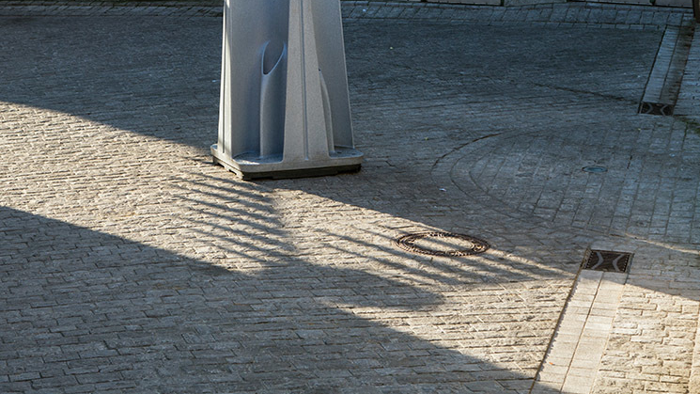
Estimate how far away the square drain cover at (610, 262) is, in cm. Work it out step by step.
Edge pixels: (585, 259), (629, 262)
Actual span ~ 26.1 cm
Span in pixels = sqrt((629 - 585)**2 + (262 - 259)**2) = 44 px
Focal length ~ 1230 px
Distance from the camera = focal length * actual span / span in pixels = 1230 * 26.1 / 44 = 729.6 cm
